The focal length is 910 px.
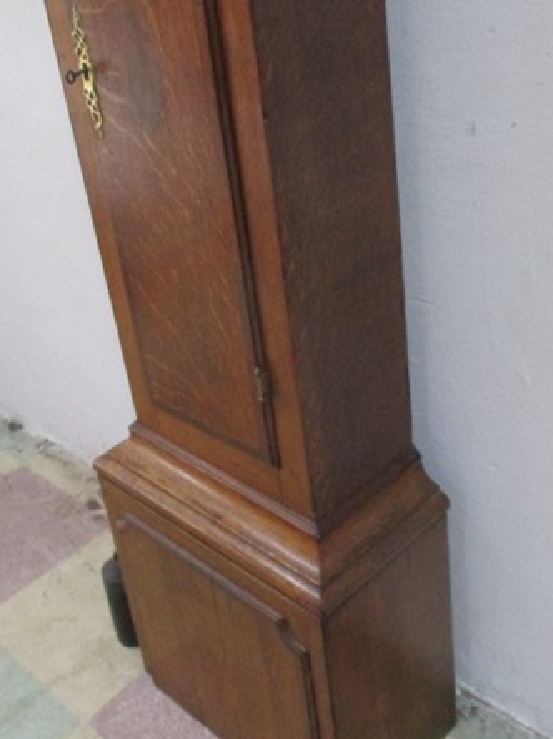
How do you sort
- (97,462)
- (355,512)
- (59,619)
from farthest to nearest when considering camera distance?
(59,619)
(97,462)
(355,512)

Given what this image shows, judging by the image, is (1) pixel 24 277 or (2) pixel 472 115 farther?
(1) pixel 24 277

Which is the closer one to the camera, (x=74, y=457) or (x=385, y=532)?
(x=385, y=532)

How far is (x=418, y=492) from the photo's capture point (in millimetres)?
1161

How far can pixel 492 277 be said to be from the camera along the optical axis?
103 centimetres

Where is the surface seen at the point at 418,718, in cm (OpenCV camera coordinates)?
(20, 48, 129)

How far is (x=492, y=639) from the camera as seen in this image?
131 cm

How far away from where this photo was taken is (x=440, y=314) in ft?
3.59

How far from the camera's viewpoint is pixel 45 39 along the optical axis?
1443 millimetres

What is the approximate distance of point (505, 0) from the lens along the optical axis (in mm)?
863

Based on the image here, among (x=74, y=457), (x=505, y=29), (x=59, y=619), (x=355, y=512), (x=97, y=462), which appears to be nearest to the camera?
(x=505, y=29)

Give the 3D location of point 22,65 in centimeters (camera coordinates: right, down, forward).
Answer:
(-43, -52, 152)

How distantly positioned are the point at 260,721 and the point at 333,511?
38 cm

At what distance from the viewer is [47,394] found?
2.04 meters

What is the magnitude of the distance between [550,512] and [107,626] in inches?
33.4

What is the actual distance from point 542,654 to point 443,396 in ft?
1.29

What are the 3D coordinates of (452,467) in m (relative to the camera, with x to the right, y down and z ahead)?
(0.23, 0.13, 1.20)

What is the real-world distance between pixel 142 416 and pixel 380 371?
1.20 feet

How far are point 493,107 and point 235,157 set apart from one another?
276 mm

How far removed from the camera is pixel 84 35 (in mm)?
965

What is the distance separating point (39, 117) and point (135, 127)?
68 centimetres

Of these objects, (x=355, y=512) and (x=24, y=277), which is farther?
(x=24, y=277)

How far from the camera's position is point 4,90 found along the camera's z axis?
160 cm
